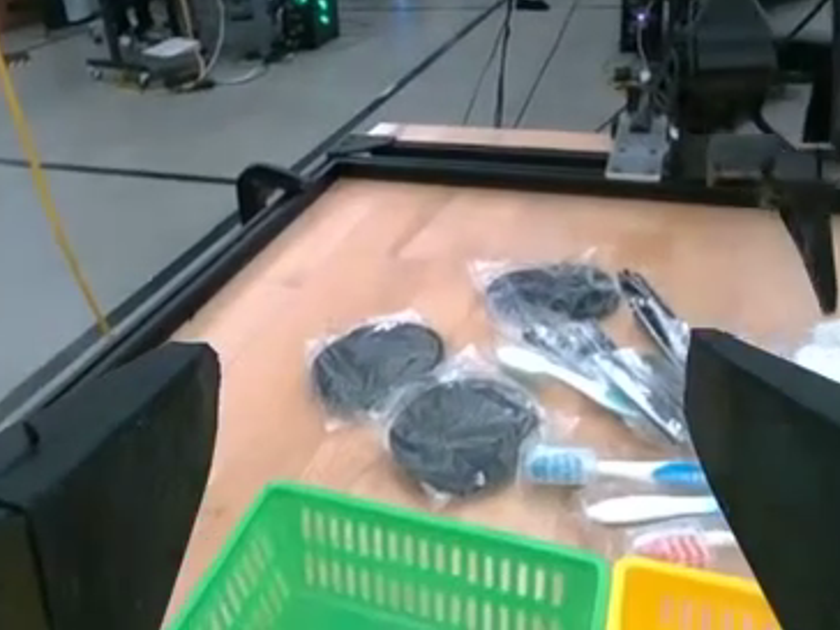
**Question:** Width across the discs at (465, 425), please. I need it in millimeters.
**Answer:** 78mm

